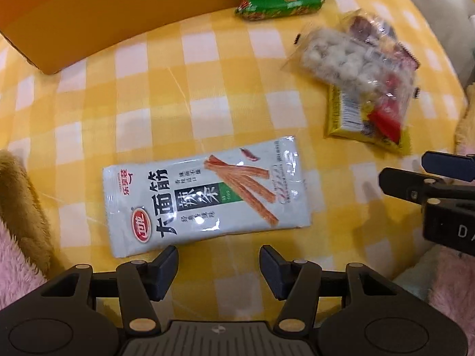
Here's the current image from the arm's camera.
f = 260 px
[INFO] grip width for the white spicy-strip packet at (250,188): 5.2 cm.
[INFO] real distance the orange box at (59,13) to the white spicy-strip packet at (250,188): 18.7 cm.
